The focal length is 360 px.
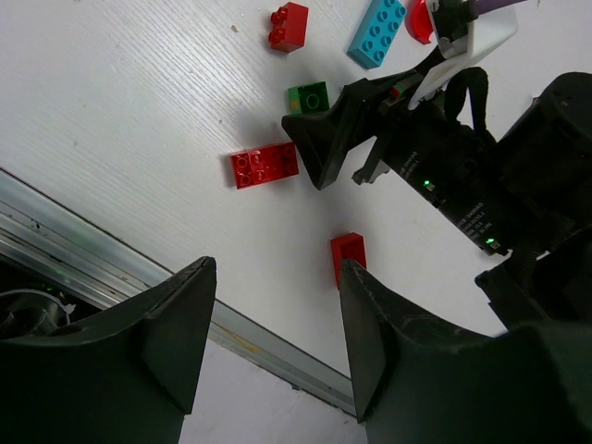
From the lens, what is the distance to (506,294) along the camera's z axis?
225 millimetres

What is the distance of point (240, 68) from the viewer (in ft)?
1.069

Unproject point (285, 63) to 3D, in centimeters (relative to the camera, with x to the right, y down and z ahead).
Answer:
(-0.4, -15.3, 34.2)

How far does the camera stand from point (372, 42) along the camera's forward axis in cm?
34.9

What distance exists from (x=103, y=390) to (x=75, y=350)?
13 mm

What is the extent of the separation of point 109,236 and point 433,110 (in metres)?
0.280

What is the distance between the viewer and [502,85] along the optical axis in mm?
466

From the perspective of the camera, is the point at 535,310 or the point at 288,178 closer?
the point at 535,310

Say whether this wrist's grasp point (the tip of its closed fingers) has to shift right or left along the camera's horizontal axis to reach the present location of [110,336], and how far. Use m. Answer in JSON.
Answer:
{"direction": "left", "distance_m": 0.029}

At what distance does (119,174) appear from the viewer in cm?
30.5

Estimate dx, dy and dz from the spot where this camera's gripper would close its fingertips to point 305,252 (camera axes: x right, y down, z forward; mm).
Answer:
(24, 12, 251)

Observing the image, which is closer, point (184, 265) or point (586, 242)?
point (586, 242)

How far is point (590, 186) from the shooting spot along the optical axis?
7.42 inches

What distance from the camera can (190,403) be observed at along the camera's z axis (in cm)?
11.4

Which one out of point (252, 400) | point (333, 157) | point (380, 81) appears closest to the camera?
point (380, 81)

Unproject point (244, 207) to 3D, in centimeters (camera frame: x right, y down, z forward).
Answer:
(-4.4, -1.8, 35.8)

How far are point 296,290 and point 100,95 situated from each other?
0.266m

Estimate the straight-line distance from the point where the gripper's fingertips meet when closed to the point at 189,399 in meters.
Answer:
0.059

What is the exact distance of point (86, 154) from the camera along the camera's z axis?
11.47 inches

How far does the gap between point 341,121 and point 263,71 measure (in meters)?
0.131

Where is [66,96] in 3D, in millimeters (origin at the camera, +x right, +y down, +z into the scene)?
(-172, -99, 277)

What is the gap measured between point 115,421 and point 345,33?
14.96 inches

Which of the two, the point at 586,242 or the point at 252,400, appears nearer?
the point at 586,242

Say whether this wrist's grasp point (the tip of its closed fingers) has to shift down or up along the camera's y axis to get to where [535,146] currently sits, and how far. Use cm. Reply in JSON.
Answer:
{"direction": "up", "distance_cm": 6.0}

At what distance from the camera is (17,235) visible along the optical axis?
0.934 feet

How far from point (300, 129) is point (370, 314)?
0.799 ft

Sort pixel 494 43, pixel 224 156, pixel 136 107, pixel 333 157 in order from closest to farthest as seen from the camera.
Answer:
pixel 494 43 → pixel 333 157 → pixel 136 107 → pixel 224 156
